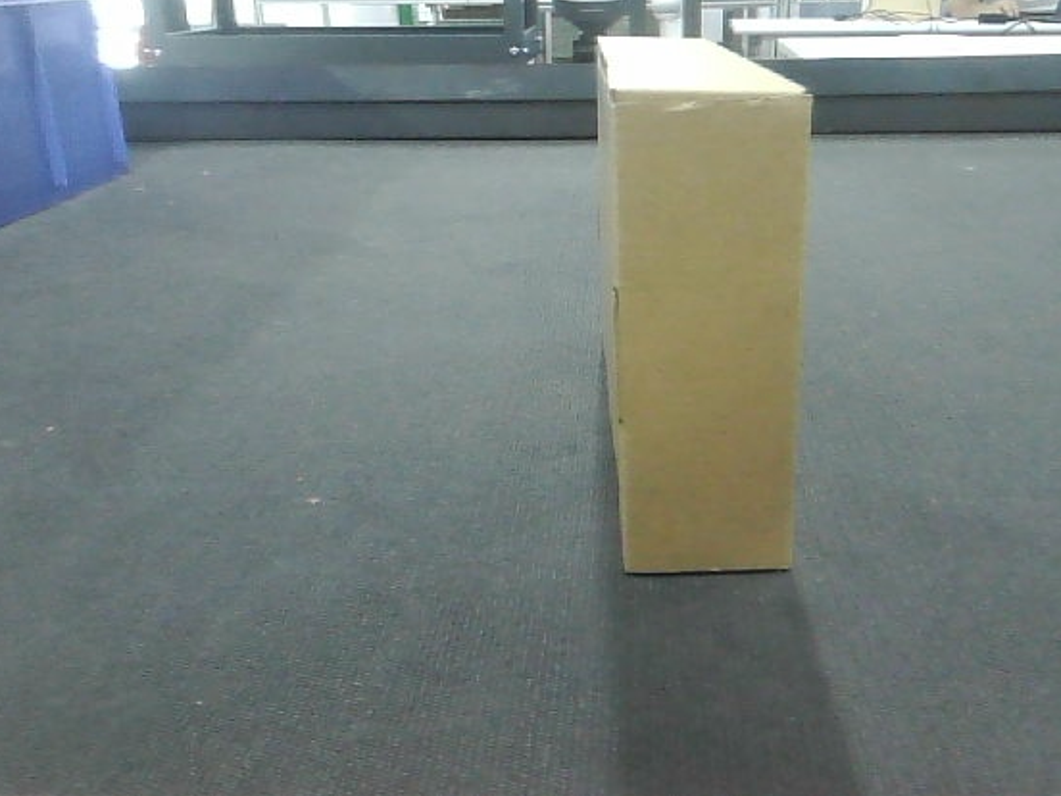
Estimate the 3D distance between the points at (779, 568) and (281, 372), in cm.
30.0
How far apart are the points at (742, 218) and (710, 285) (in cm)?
2.1
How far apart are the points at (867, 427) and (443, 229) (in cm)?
44.2
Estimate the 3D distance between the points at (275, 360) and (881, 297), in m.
0.352
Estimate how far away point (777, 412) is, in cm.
28.4
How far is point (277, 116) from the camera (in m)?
1.056
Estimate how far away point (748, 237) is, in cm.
26.4
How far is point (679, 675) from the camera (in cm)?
27.1
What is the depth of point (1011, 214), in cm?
75.6
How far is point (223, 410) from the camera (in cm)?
45.2
